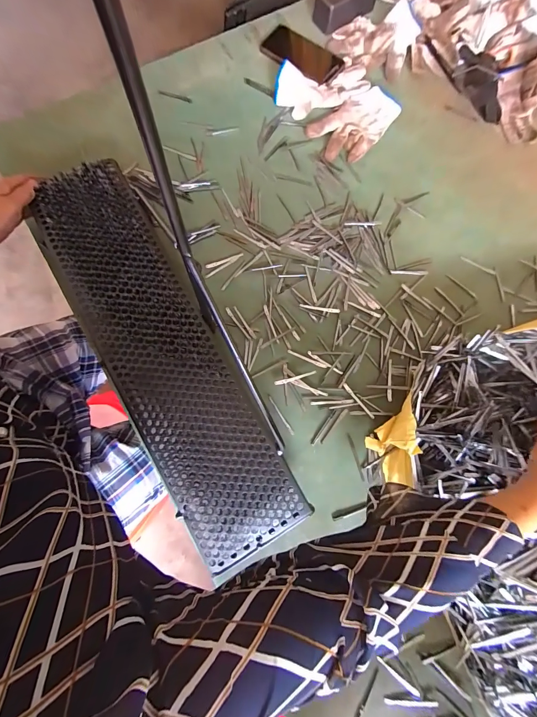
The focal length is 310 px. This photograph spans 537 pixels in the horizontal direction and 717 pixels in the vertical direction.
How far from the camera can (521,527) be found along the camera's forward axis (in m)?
0.29

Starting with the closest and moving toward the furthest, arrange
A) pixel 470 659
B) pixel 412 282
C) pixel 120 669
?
pixel 120 669, pixel 470 659, pixel 412 282

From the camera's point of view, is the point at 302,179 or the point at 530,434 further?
the point at 302,179

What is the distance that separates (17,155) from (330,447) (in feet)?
2.45

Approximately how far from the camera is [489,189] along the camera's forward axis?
0.57m

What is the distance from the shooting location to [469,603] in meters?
0.38

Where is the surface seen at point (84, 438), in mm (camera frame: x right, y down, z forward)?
(-294, 128, 494)

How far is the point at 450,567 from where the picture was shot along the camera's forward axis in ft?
0.85

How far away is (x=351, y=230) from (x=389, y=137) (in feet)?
0.69

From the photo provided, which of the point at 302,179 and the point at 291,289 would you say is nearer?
the point at 291,289

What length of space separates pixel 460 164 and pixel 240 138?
1.377ft

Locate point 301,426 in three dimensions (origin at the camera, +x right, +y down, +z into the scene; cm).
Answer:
(5.1, 10.5, 47.5)

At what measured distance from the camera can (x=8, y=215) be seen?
1.451 feet

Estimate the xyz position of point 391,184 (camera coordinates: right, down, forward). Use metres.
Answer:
(0.227, -0.320, 0.571)

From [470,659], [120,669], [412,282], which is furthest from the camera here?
[412,282]

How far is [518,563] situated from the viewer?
0.36 metres

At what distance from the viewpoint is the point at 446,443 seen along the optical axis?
0.41 meters

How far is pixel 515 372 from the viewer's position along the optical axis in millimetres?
438

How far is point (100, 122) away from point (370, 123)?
0.53m

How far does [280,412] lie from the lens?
1.574 feet

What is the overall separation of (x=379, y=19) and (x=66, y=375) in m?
0.93

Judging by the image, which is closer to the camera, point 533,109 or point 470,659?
point 470,659

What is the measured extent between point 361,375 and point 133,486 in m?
0.41
